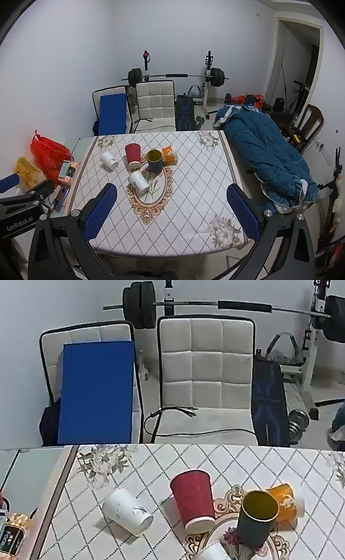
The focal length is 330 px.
The distance between the lens and pixel (x=48, y=340) is 1305 millimeters.
The distance between the lens and the orange cup at (x=287, y=504) is 597 millimeters.
The distance between the lens and the red cup at (x=193, y=500) is 609 millimeters.
The distance between the lens and pixel (x=130, y=504) is 609 millimeters.
The distance between the lens and the dark cup at (x=257, y=521) is 524 millimeters.
The distance between the lens and pixel (x=175, y=337) is 1321 millimeters.
Pixel (x=242, y=330) lies at roughly 1291 millimeters from the camera.
